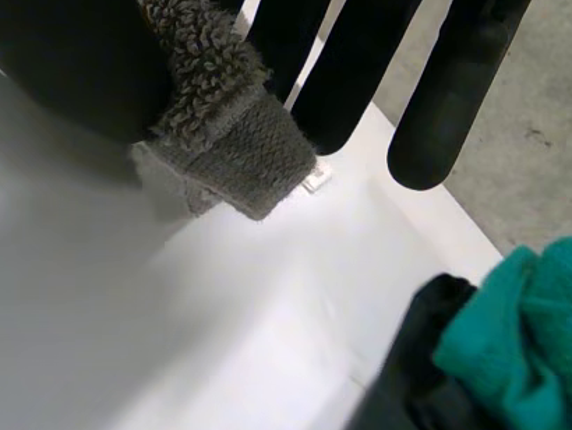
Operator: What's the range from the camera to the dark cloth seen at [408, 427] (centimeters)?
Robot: Its depth is about 26.0 cm.
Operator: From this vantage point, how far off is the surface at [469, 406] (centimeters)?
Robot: Around 25.6 cm.
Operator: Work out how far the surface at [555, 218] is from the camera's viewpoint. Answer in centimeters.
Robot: Roughly 59.8 cm from the viewpoint.
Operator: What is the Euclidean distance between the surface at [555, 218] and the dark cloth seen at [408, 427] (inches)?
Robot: Around 16.5 in.
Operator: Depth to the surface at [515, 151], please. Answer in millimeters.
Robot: Roughly 592 mm.
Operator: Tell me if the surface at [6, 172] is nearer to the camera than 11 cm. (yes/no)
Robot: no
